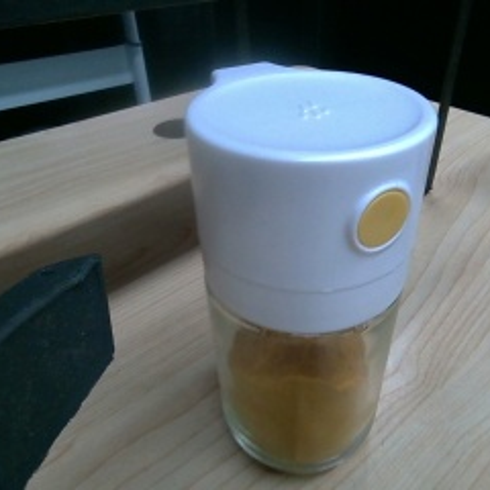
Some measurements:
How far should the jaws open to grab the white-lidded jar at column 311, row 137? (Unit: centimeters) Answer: 5.5 centimeters
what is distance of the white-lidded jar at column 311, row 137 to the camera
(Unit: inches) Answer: 3.8 inches
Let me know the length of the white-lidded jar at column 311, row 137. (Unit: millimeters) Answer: 132 millimeters
